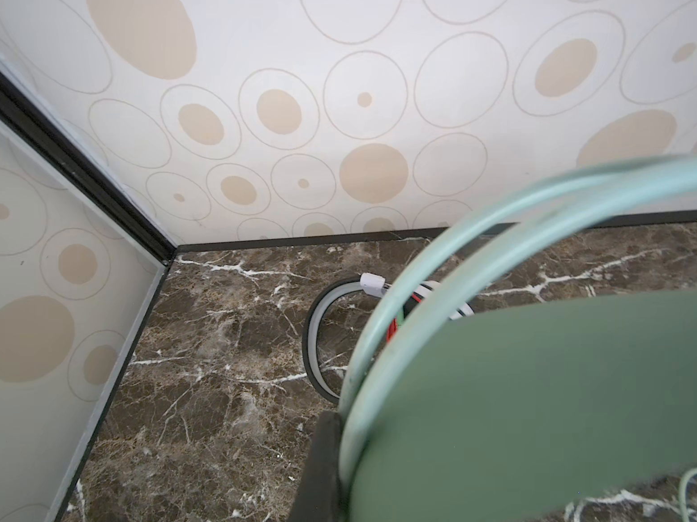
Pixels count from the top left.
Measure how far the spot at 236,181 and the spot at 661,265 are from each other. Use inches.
24.3

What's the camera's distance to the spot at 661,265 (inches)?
16.1

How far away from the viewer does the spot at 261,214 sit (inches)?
21.1

